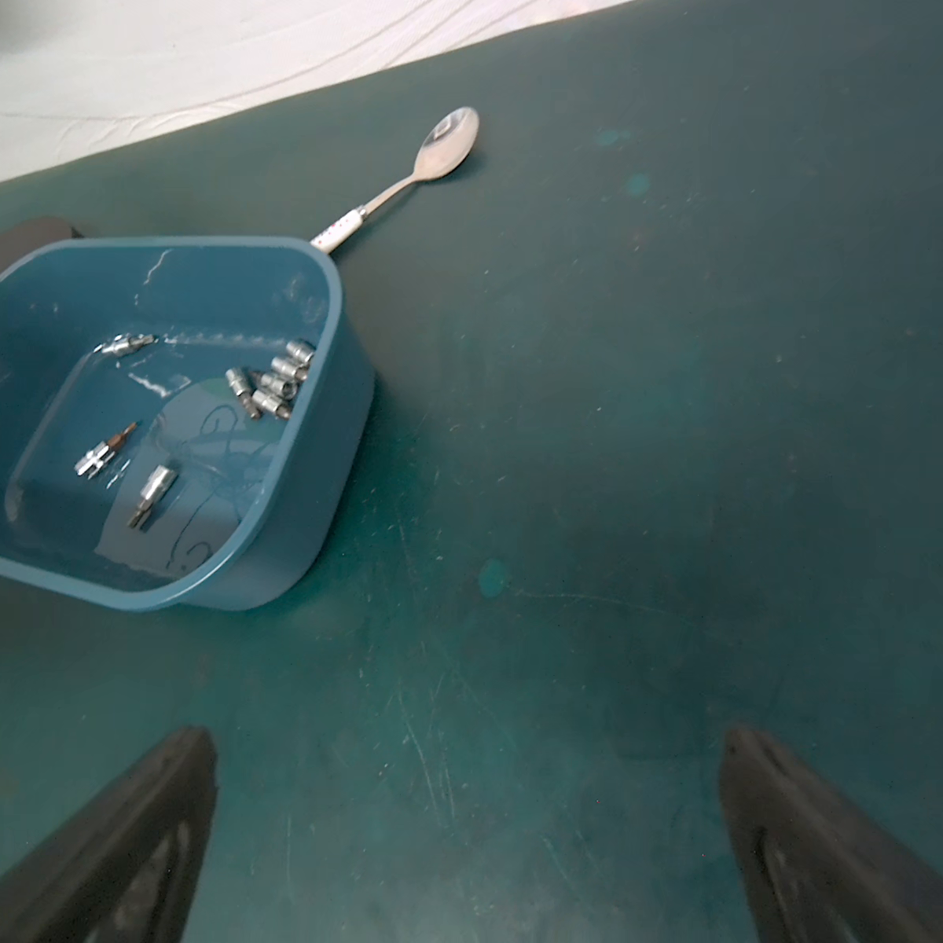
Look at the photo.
The gripper's remaining advance to be level with the spoon at pixel column 447, row 143 is 33.0 centimetres.
The lateral offset of the spoon at pixel column 447, row 143 from the gripper fingertips is 0.5 centimetres to the left.
For the jaws to point directly at the spoon at pixel column 447, row 143, the camera frame direction is up.
